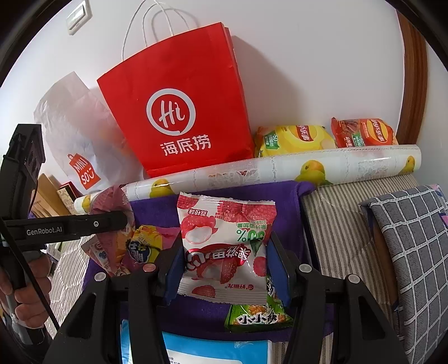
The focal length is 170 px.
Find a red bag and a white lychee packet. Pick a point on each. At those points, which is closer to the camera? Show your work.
Red bag: at (179, 112), depth ≈ 23.8 cm
White lychee packet: at (221, 237), depth ≈ 9.8 cm
Depths: 9.8 < 23.8
Closer to the camera: white lychee packet
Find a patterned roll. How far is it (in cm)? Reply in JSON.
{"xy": [350, 165], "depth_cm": 22.3}
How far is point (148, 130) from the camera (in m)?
0.264
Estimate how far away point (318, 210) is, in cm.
24.0
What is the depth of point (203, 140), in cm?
27.5
